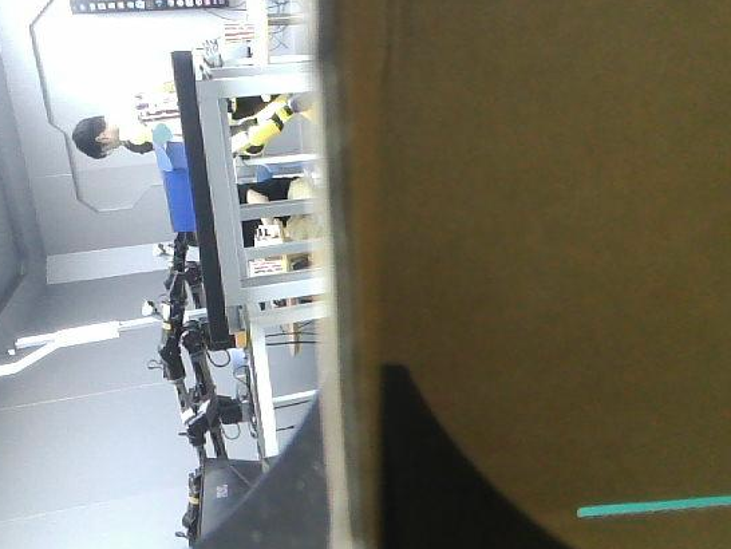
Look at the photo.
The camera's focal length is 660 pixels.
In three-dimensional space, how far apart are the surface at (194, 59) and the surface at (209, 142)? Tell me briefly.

It's about 0.23 meters.

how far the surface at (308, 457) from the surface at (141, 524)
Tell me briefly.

The distance is about 3.04 meters.

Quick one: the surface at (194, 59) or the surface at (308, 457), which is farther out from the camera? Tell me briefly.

The surface at (194, 59) is more distant.

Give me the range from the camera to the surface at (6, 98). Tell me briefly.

Looks like 4.78 meters.

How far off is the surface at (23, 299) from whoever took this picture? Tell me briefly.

About 4.89 meters from the camera.

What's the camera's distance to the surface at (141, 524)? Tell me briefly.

Estimated at 2.81 meters.

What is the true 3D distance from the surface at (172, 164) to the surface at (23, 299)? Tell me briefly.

It's about 3.49 meters.

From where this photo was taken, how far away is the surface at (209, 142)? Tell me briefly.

Roughly 1.73 meters from the viewpoint.

